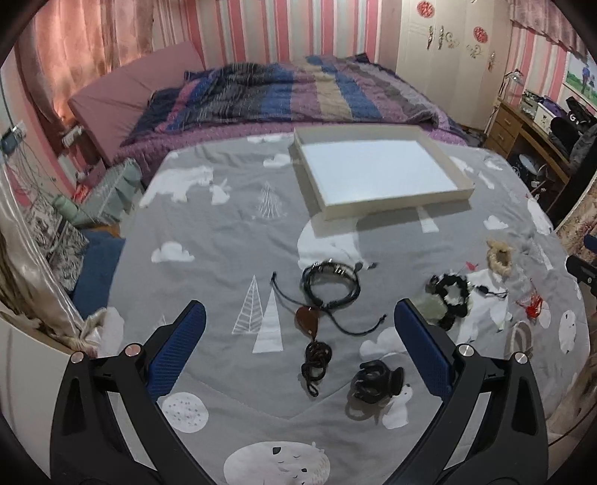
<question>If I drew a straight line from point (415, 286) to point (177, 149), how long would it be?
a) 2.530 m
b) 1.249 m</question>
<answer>b)</answer>
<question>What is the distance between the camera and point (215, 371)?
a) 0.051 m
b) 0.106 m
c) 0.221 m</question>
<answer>c)</answer>
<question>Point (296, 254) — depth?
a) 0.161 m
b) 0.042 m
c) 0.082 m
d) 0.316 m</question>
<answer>d)</answer>
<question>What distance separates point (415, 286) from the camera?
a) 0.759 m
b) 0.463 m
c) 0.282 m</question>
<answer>c)</answer>
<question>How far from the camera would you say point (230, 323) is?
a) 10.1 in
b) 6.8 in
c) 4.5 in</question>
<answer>a)</answer>
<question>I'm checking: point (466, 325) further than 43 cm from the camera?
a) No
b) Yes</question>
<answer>a)</answer>
